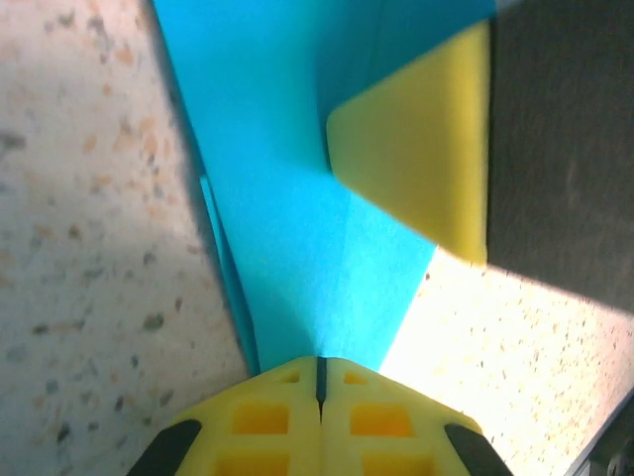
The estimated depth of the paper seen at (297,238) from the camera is 3.3 in.
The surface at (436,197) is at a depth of 2.4 in.
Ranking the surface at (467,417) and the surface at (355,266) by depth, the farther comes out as the surface at (355,266).
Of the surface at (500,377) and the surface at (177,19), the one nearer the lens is the surface at (177,19).
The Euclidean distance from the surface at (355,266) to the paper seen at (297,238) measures 0.7 in.
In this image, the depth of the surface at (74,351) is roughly 2.5 in.
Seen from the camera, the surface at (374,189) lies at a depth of 2.9 in.
